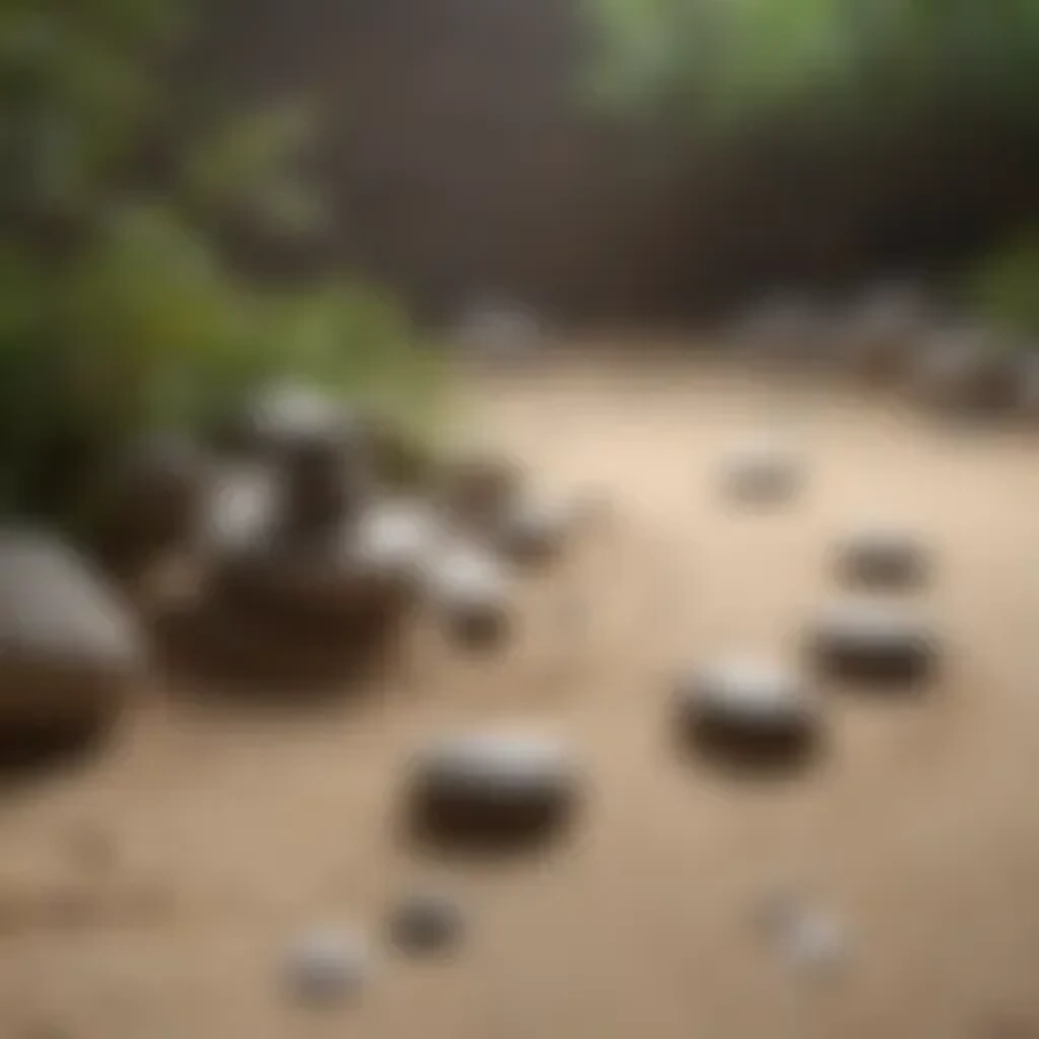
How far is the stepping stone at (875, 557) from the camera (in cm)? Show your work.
Edges: (833, 557), (929, 563)
Actual size ≈ 6.8 cm
Size in the image = √((929 − 833)² + (563 − 557)²) = 96 px
Focal length ≈ 2880 px
Distance = focal length × actual size / size in the image = 2880 × 6.8 / 96 = 204.0 cm
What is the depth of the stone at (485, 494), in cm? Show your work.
Edges: (438, 490), (521, 490)
Actual size ≈ 6.4 cm
Size in the image = 521 − 438 = 83 px
Distance = focal length × actual size / size in the image = 2880 × 6.4 / 83 = 222.1 cm
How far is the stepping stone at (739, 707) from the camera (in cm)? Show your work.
Edges: (678, 691), (818, 726)
Actual size ≈ 9.0 cm
Size in the image = √((818 − 678)² + (726 − 691)²) = 144 px
Distance = focal length × actual size / size in the image = 2880 × 9.0 / 144 = 180.0 cm
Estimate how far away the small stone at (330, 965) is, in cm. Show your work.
Edges: (282, 965), (368, 965)
Actual size ≈ 4.6 cm
Size in the image = 368 − 282 = 86 px
Distance = focal length × actual size / size in the image = 2880 × 4.6 / 86 = 154.0 cm
